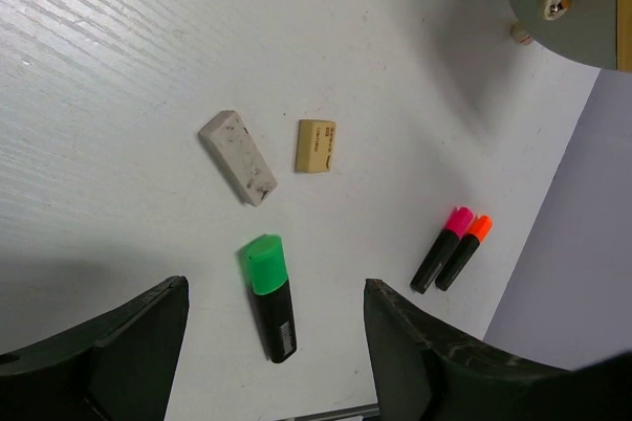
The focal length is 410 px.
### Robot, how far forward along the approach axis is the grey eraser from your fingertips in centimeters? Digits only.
9.4

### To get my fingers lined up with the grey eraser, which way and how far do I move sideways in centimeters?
2.8 left

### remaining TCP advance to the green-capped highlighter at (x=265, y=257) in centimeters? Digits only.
7.1

